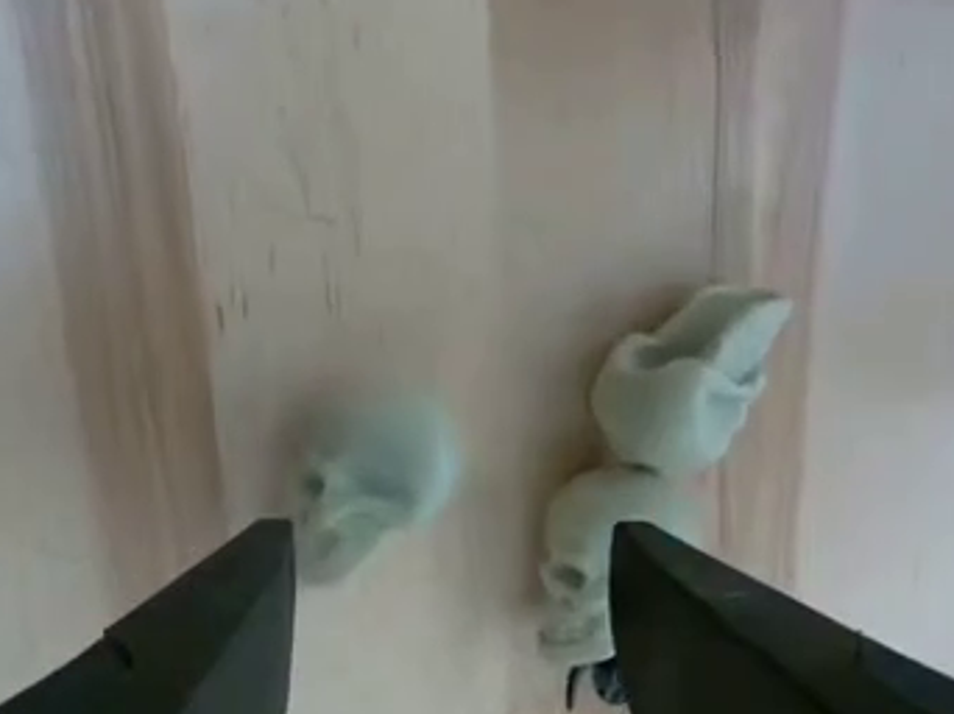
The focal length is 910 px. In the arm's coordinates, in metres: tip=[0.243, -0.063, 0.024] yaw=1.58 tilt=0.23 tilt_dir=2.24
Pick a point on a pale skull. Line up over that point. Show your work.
Pale skull: at (369, 489)
Going straight down, the gripper lands at: (425, 510)
Error right in the picture ≈ -0.009 m
Error up in the picture ≈ 0.005 m
Picture right, in the arm's axes = (cos(yaw), sin(yaw)) = (cos(1.58), sin(1.58)) = (-0.009, 1.000)
Picture up, in the arm's axes = (-sin(yaw), cos(yaw)) = (-1.000, -0.009)
Move = error right × picture right + error up × picture up = -0.009 × (-0.009, 1.000) + 0.005 × (-1.000, -0.009) = (-0.005, -0.009) m
Goal = tip + move = (0.243, -0.063) + (-0.005, -0.009) = (0.238, -0.072) m
Distance to move = √((-0.005)² + (-0.009)²) = 0.010 m
Lined up to begin with (within 0.02 m)? 0.010 < 0.02, so yes
